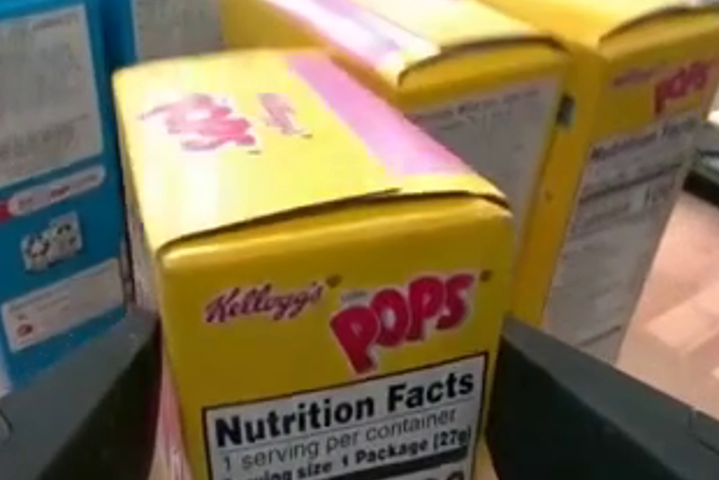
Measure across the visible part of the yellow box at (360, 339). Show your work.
True span ≈ 4.2 cm
Endpoints: (163, 360), (502, 325)
Span in the image = √((502 - 163)² + (360 - 325)²) = 341 px
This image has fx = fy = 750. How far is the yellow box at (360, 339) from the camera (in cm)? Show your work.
Depth = focal length · true span / span in the image = 750 · 4.2 / 341 = 9.2 cm
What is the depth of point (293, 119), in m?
0.10
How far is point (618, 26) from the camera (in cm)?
14.2
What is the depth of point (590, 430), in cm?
7.6
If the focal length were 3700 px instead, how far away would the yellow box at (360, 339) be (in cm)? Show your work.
Depth = focal length · true span / span in the image = 3700 · 4.2 / 341 = 45.6 cm
